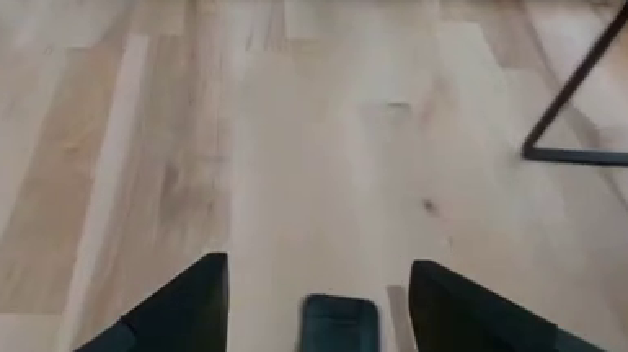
**Question:** Give me the difference in range between the surface at column 447, row 13 and the surface at column 568, row 198, the first being farther. Round it.
**Answer:** Approximately 13 centimetres

**Question:** How much distance separates the camera from the surface at column 67, row 66? Round it.
**Answer:** Approximately 39 centimetres

**Question:** Distance of the surface at column 447, row 13 relative to the surface at column 568, row 198? Round it.
**Answer:** Approximately 22 centimetres

**Question:** Let me know the depth of the surface at column 410, row 180. Round it.
**Answer:** Approximately 36 centimetres

**Question:** What's the distance to the surface at column 123, row 178 from the camera position? Round it.
**Answer:** Approximately 33 centimetres

**Question:** i need the depth for the surface at column 444, row 220
Round it.
**Answer:** Approximately 34 centimetres

